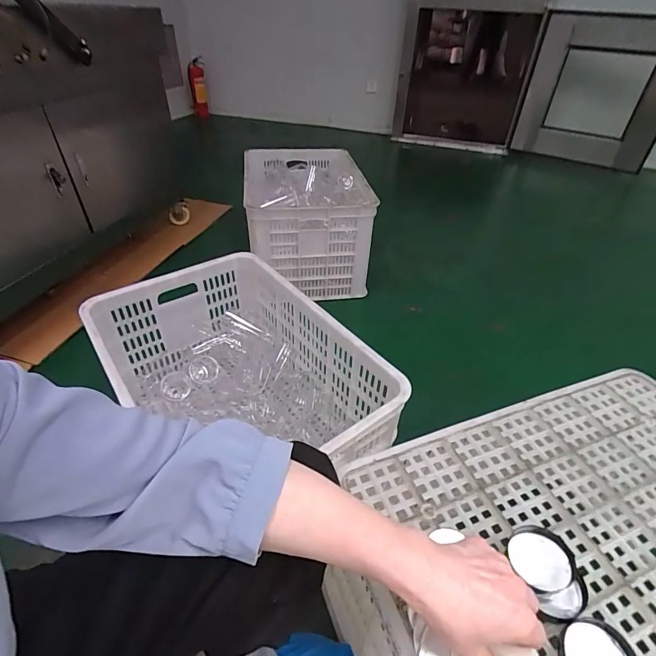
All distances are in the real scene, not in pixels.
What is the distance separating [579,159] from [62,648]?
2798mm

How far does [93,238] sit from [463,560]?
4.361 ft

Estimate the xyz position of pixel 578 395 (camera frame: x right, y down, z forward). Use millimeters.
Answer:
(403, 108, 630)

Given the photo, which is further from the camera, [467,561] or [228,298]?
[228,298]

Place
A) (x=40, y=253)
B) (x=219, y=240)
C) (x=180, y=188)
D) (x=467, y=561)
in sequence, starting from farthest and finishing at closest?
1. (x=219, y=240)
2. (x=180, y=188)
3. (x=40, y=253)
4. (x=467, y=561)

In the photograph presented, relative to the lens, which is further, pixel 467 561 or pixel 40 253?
pixel 40 253

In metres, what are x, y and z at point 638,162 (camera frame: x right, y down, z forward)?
(1.705, -0.909, 2.150)

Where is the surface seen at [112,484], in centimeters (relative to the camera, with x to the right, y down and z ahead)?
(-15.8, 11.5, 28.7)

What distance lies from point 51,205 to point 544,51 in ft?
7.748

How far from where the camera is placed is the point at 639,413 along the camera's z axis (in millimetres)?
608

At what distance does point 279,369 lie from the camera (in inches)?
39.95

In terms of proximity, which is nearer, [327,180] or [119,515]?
[119,515]

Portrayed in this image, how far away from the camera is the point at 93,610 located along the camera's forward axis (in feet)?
1.190

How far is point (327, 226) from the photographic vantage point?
1172 millimetres

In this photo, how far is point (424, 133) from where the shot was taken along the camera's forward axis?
2.469 metres

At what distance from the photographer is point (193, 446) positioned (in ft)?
1.090

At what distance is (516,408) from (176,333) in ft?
2.498

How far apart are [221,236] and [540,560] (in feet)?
5.168

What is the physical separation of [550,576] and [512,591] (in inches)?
4.36

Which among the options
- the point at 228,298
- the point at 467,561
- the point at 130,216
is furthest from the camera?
the point at 130,216

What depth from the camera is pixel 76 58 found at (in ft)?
3.128

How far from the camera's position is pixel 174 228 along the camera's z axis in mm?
1581

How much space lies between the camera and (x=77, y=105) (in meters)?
1.017
